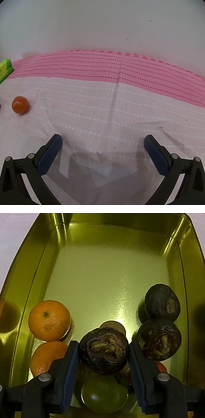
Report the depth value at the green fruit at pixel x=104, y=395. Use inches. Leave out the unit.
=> 4.5
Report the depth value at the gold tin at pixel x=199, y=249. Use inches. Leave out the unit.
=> 5.5
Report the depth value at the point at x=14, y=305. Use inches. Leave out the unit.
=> 5.5
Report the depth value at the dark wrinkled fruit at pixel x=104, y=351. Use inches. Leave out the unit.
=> 4.3
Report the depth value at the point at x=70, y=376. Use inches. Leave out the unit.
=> 3.4
